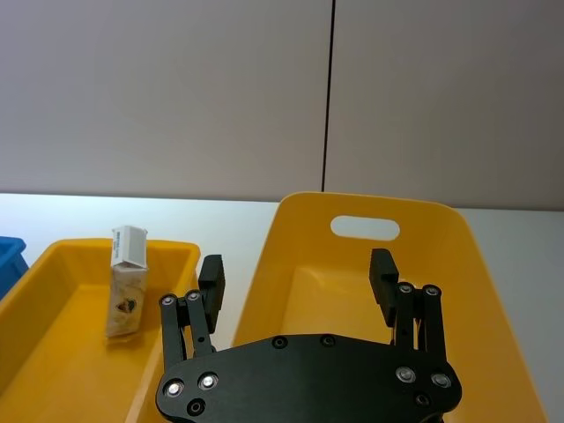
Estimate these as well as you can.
Prompt: Where along the depth axis is the beige patterned carton, counting from the camera? I need it in centimetres. Number only.
Response: 33.3

Prompt: Quick question, how long is the beige patterned carton? I need it in centimetres. Number only.
Response: 12.0

